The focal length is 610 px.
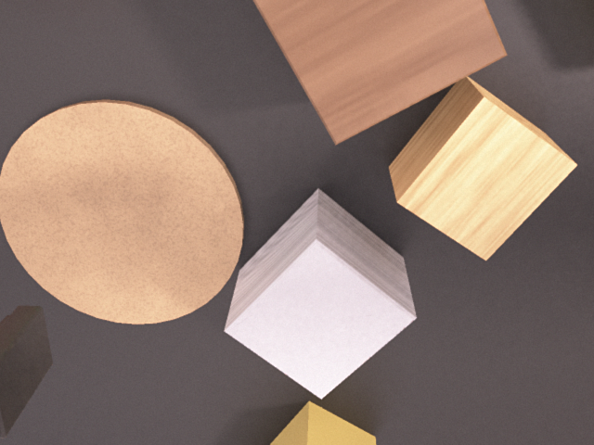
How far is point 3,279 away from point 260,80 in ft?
0.493

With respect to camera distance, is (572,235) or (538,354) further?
(538,354)

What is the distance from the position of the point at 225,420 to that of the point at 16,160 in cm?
15.9

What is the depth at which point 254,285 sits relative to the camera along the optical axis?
23.4 cm

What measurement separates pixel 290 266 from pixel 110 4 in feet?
0.378

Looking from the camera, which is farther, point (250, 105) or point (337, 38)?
point (250, 105)

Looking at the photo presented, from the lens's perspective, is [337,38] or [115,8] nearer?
[337,38]

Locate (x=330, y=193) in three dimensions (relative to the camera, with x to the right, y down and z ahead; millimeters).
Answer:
(14, -12, 251)

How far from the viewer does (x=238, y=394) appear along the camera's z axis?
0.988 feet

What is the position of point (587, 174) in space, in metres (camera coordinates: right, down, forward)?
(0.115, -0.019, 0.242)

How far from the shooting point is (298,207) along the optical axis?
255mm

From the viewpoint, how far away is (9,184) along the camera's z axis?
0.826 ft

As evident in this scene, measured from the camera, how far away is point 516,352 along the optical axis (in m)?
0.282

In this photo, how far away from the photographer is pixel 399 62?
0.173 metres

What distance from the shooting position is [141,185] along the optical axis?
0.249 meters

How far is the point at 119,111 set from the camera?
23.6 centimetres

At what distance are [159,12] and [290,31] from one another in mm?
75
